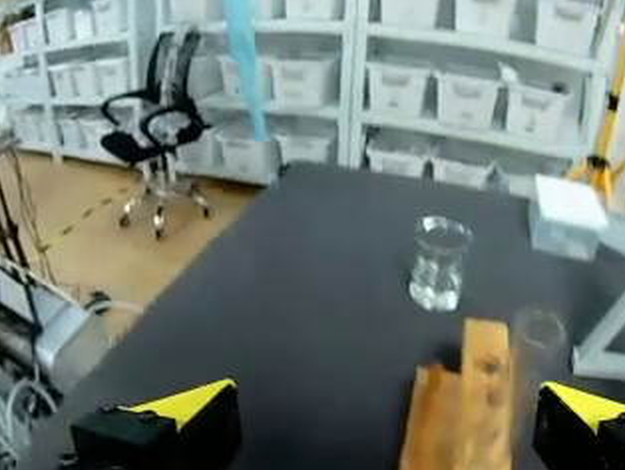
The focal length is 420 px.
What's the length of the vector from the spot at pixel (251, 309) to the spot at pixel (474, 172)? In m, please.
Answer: 1.721m
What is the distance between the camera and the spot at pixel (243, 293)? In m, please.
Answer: 0.491m
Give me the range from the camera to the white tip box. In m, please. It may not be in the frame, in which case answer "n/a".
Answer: 0.511m
